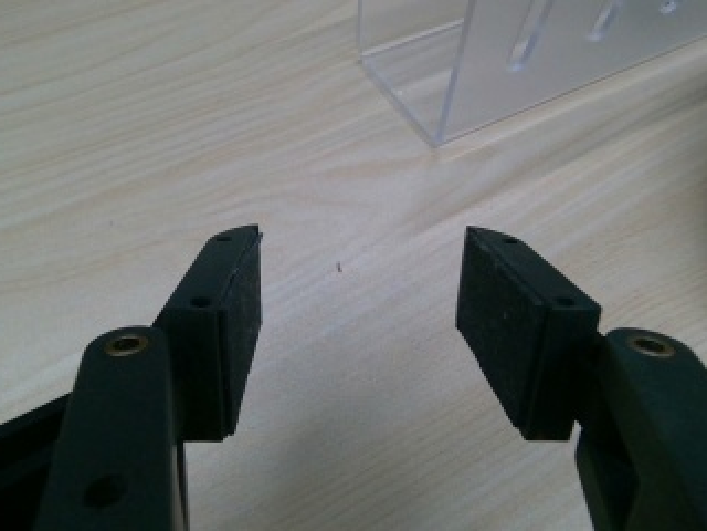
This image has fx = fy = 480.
**Question:** Tell me how far into the scene pixel (509, 377) sits, measured from the camera. Use cm. Digits only.
**Answer:** 8.9

**Question:** Am I right that pixel (217, 295) is closer to the camera than pixel (305, 432), or not?
**Answer:** yep

**Question:** Measure the straight-line distance from pixel (217, 295) to pixel (69, 67). Use cm. Digits only.
**Answer:** 19.8

